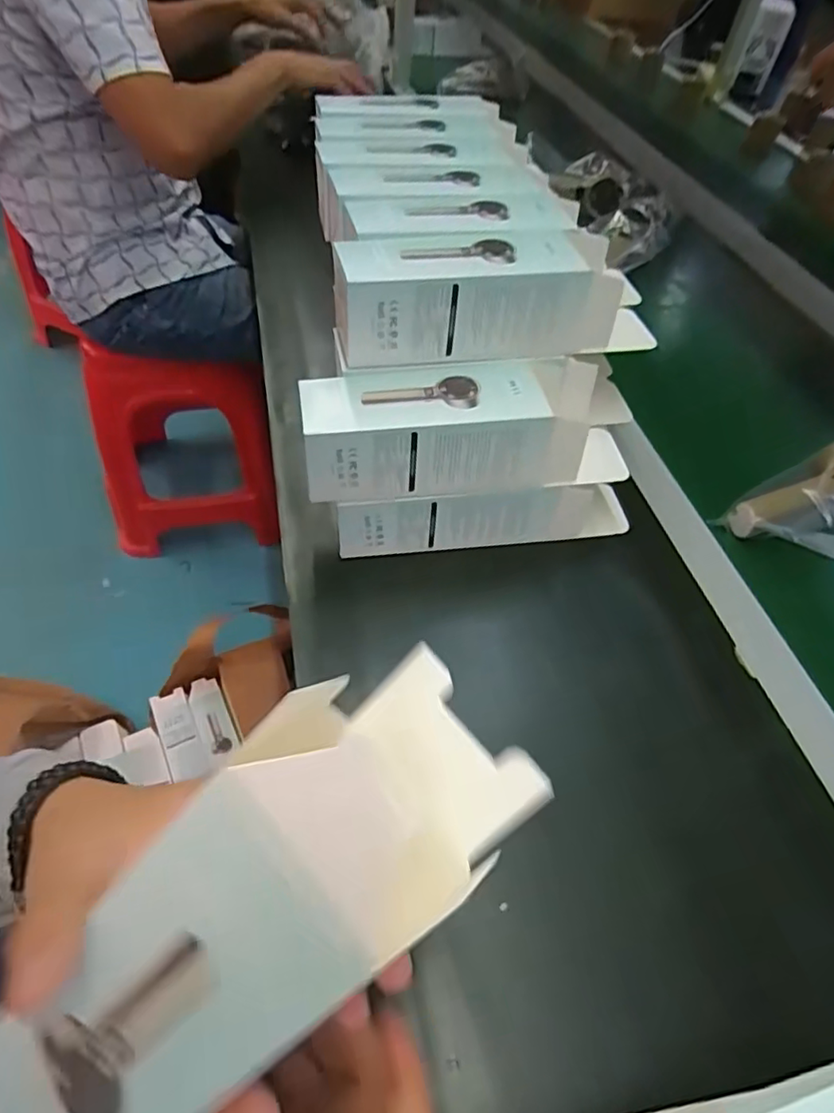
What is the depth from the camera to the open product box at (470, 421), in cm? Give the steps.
Edges: (302, 434), (599, 412)
Physical span parallel to the image plane ≈ 20.7 cm
Span in pixels = √((599 - 302)² + (434 - 412)²) = 298 px
Focal length ≈ 600 px
Depth = focal length × physical span / span in pixels = 600 × 20.7 / 298 = 41.7 cm
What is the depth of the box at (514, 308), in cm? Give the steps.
Edges: (334, 306), (628, 288)
Physical span parallel to the image plane ≈ 20.3 cm
Span in pixels = √((628 - 334)² + (306 - 288)²) = 295 px
Depth = focal length × physical span / span in pixels = 600 × 20.3 / 295 = 41.3 cm
